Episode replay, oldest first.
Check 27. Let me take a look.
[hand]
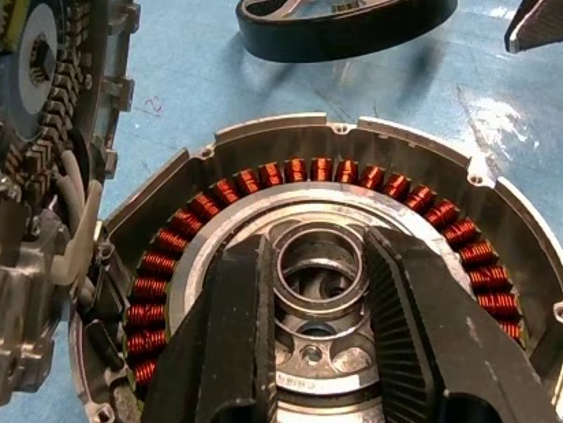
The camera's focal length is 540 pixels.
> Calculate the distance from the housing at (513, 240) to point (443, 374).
Estimated: 59mm.
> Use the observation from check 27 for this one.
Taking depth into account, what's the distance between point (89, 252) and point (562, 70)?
Somewhere around 186mm.
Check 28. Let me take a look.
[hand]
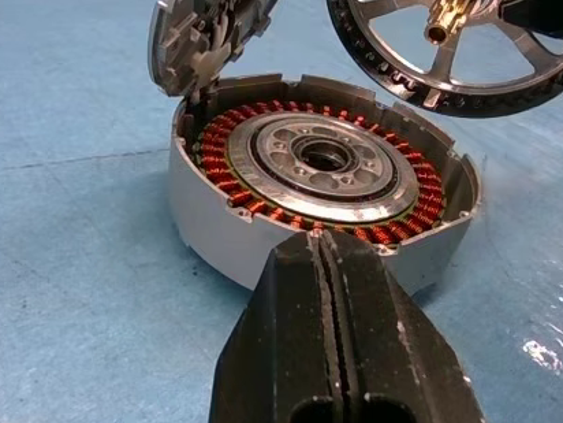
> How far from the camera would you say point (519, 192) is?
That's 239mm.
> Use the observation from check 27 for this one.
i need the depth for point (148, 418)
I'd say 63mm.
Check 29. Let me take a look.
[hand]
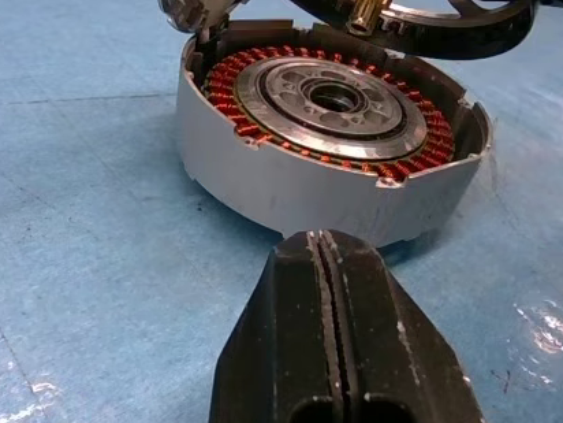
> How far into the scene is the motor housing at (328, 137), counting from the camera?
Depth: 148mm.
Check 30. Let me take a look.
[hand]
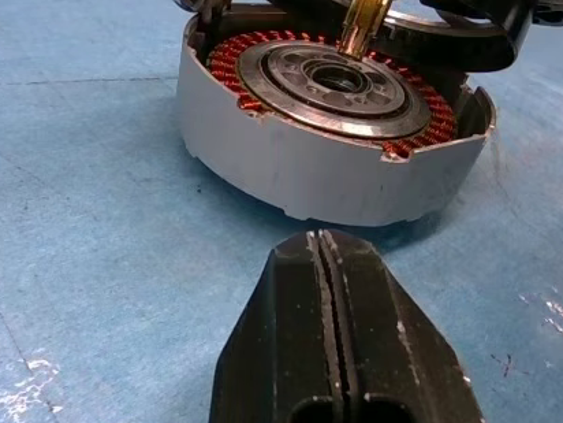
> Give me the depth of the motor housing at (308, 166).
Looks like 127mm.
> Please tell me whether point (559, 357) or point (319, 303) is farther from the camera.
I'd go with point (559, 357).
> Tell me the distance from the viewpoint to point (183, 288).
Roughly 128mm.
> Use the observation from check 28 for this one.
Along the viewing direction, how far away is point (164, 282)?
Its depth is about 154mm.
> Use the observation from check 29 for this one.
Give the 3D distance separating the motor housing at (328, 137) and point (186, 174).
Best guess: 48mm.
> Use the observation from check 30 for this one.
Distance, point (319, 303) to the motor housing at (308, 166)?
Around 57mm, point to point.
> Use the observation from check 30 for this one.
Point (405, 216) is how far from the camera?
141mm.
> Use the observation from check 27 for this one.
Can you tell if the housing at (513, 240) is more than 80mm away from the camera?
Yes
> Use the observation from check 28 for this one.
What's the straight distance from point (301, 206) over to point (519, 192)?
Around 136mm.
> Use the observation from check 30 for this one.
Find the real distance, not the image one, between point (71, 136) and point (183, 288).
roughly 65mm
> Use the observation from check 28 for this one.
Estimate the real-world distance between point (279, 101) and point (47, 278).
Around 103mm.
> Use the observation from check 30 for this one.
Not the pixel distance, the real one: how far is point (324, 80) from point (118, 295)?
approx 87mm
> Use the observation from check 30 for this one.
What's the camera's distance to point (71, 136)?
I'd estimate 159mm.
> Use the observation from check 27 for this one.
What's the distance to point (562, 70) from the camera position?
I'd say 203mm.
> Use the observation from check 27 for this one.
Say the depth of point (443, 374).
It's roughly 64mm from the lens.
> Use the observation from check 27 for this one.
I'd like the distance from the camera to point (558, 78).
About 200mm.
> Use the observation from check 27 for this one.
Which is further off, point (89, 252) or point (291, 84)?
Looks like point (291, 84).
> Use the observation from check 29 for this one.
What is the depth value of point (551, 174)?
Somewhere near 224mm.
